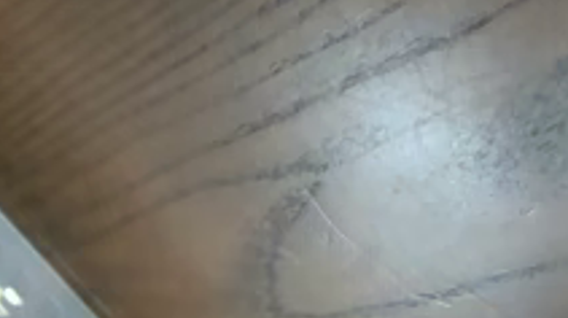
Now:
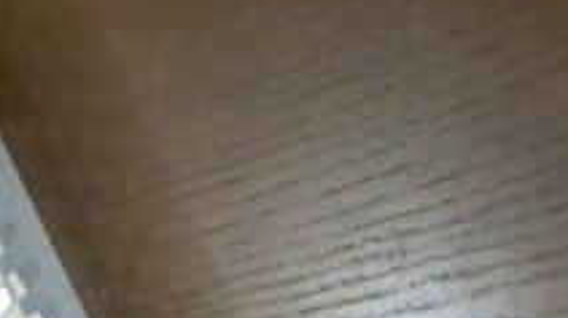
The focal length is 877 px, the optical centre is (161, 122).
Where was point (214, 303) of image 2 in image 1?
[57, 101]
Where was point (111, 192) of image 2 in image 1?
out of view
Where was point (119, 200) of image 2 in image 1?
out of view
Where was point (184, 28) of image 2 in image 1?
out of view
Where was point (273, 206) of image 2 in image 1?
out of view
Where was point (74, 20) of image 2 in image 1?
out of view
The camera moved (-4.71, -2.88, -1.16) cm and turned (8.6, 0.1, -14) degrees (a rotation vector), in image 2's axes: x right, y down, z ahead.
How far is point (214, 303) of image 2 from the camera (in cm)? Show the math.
Match in image 1: (57, 101)
Lens distortion: small
Without the rotation = (57, 101) rotated by (-8.6, -0.1, 14) degrees = (47, 207)
Shift in x = 47 − 214 = -167 px
Pixels from centre = 47 − 161 = -114 px
Depth = (focal length × move right − pixels from centre × move ahead) / shift = (877 × (-4.71) − (-114) × (-1.16)) / (-167) = (-4130.67 − 132.24) / (-167) = -4262.91 / (-167) = 25.5 cm
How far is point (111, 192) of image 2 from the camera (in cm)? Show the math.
Match in image 1: out of view, so can't triangulate
Depth by eye ≈ 25.6 cm
